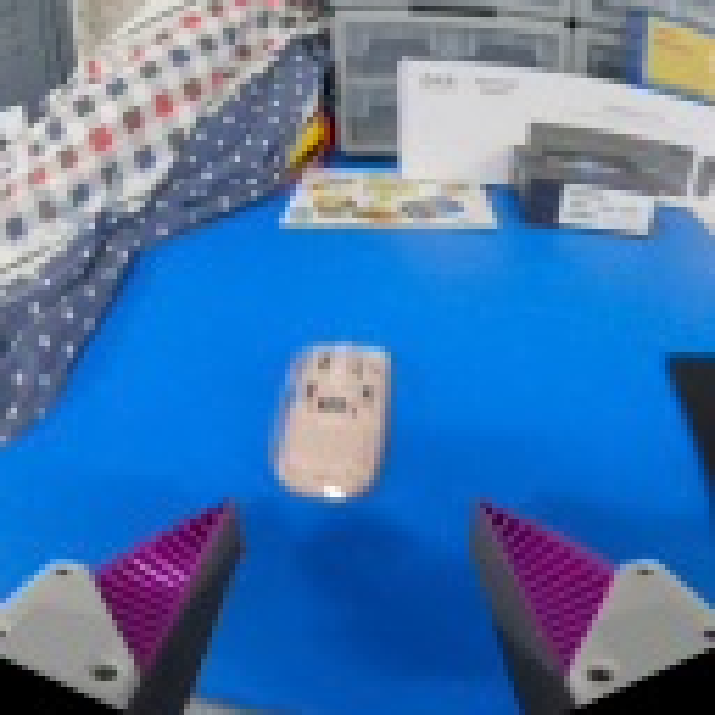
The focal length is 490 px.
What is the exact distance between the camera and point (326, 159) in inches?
23.87

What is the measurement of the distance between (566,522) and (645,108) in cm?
46.8

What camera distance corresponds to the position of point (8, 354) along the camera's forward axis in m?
0.271

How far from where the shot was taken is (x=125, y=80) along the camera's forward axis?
0.371 metres

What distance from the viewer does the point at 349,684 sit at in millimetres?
171

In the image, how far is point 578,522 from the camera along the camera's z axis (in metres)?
0.222

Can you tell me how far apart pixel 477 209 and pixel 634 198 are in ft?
0.549

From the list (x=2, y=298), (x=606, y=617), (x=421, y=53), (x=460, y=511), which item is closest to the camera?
(x=606, y=617)

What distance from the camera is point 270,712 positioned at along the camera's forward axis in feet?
0.527

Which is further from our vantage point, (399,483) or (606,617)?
(399,483)

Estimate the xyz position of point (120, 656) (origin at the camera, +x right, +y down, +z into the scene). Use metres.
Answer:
(-0.044, 0.057, 0.070)

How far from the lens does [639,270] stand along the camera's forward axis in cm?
39.4

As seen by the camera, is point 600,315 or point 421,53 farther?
point 421,53

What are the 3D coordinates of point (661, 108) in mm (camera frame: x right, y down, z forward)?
(351, -273, 421)

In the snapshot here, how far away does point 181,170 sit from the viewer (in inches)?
17.27

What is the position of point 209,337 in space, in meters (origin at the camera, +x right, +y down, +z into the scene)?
(-0.107, -0.013, 0.345)

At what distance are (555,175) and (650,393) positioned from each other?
248 mm

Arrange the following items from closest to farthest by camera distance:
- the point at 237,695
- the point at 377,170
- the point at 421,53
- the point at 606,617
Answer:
the point at 606,617 → the point at 237,695 → the point at 421,53 → the point at 377,170

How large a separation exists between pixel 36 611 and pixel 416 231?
43.2 centimetres

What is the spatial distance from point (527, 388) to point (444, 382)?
0.176 feet

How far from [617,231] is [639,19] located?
0.829 ft

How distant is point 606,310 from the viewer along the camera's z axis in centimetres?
35.2

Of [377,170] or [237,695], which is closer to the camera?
[237,695]
